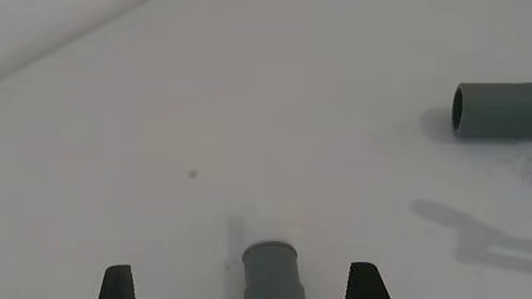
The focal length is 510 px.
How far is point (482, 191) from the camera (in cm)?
26.8
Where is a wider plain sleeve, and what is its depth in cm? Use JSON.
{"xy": [494, 112], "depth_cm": 26.9}
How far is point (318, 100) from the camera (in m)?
0.32
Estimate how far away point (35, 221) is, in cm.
27.3
